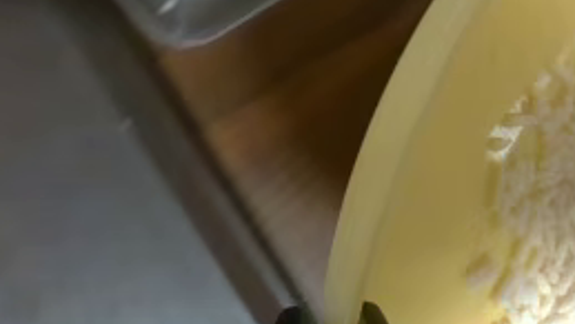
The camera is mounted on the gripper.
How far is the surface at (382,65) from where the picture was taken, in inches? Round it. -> 10
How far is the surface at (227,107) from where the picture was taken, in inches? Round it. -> 9
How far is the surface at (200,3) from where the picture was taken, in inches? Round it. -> 9
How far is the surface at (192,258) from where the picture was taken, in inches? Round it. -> 9
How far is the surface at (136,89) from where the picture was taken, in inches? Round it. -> 9
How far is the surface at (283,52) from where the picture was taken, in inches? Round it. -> 9
